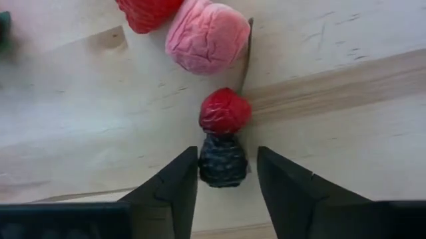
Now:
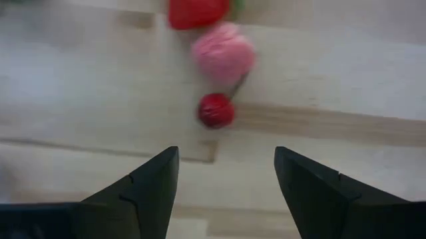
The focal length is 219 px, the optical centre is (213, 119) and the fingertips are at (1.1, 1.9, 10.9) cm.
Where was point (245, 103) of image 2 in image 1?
[261, 88]
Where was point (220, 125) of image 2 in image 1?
[232, 129]
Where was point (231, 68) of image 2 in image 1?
[216, 52]
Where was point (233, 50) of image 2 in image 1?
[208, 28]
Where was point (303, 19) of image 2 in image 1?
out of view
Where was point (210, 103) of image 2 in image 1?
[210, 107]
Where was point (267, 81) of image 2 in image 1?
[281, 50]
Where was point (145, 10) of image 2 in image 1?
[112, 27]
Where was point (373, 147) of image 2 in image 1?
out of view
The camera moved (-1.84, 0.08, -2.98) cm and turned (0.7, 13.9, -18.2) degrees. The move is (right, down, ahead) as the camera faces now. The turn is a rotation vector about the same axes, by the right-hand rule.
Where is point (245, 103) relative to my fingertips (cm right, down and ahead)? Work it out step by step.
Same point in image 1: (261, 88)
Lens distortion: small
Without the rotation = (261, 88) rotated by (-0.7, -13.9, 18.2) degrees = (215, 99)
Disparity in x = 215 - 245 = -30 px
Pixels from centre = 215 - 213 = 2 px
Depth = (focal length * move right - pixels from centre * move ahead) / disparity = (219 * (-1.84) - 2 * (-2.98)) / (-30) = (-402.96 - (-5.96)) / (-30) = -397 / (-30) = 13.2 cm
Right of the camera = (x - centre x) * depth / focal length = (245 - 213) * 13.2 / 219 = 1.9 cm
Down from the camera = (y - centre y) * depth / focal length = (103 - 119) * 13.2 / 219 = -1.0 cm
Offset = (right, down, depth) - fingertips = (1.9, -1.0, 13.2) - (1.1, 1.9, 10.9) = (0.8, -2.9, 2.3) cm
Between the fingers? no
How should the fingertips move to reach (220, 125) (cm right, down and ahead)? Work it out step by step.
Same point in image 1: (232, 129)
Lens distortion: small
Without the rotation = (232, 129) rotated by (-0.7, -13.9, 18.2) degrees = (175, 129)
Disparity in x = 175 - 220 = -45 px
Pixels from centre = 175 - 213 = -38 px
Depth = (focal length * move right - pixels from centre * move ahead) / disparity = (219 * (-1.84) - (-38) * (-2.98)) / (-45) = (-402.96 - 113.24) / (-45) = -516.2 / (-45) = 11.5 cm
Right of the camera = (x - centre x) * depth / focal length = (220 - 213) * 11.5 / 219 = 0.4 cm
Down from the camera = (y - centre y) * depth / focal length = (125 - 119) * 11.5 / 219 = 0.3 cm
Offset = (right, down, depth) - fingertips = (0.4, 0.3, 11.5) - (1.1, 1.9, 10.9) = (-0.7, -1.6, 0.6) cm
Between the fingers? maybe
